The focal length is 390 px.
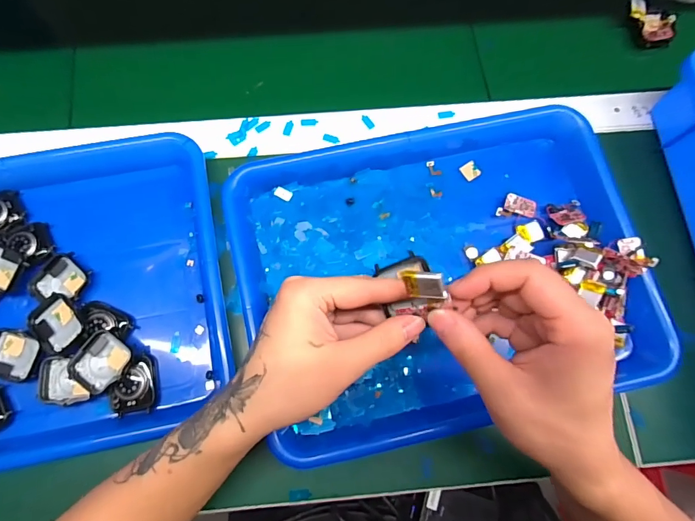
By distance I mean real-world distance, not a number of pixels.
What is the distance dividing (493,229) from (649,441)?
21.8cm

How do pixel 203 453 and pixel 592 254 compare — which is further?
pixel 592 254

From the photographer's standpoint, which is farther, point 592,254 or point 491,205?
point 491,205

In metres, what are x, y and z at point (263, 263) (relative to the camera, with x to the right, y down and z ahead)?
(-0.074, 0.003, 0.338)

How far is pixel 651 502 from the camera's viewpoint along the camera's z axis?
9.38 inches

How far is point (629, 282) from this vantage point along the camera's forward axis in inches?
13.62

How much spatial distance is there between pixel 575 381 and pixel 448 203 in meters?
0.201

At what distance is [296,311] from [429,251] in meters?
0.171

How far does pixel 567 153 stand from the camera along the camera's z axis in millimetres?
374

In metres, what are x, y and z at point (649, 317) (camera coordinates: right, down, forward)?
(0.245, 0.047, 0.338)

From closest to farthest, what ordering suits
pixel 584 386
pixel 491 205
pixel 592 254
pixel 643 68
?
1. pixel 584 386
2. pixel 592 254
3. pixel 491 205
4. pixel 643 68

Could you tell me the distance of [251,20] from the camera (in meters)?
1.011

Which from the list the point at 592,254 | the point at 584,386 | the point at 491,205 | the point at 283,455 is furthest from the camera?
the point at 491,205

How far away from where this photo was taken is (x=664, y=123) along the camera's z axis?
391 mm

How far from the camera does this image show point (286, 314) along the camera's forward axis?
223 millimetres

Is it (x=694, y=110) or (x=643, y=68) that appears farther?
(x=643, y=68)

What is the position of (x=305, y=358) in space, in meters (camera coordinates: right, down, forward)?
(-0.024, 0.056, 0.218)

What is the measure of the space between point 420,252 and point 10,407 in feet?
1.180

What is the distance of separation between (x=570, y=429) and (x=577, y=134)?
276mm

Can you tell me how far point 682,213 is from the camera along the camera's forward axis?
0.384 meters

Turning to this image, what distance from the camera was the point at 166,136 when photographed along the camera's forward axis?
0.335 m

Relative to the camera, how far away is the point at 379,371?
323mm

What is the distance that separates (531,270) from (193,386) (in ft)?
0.858
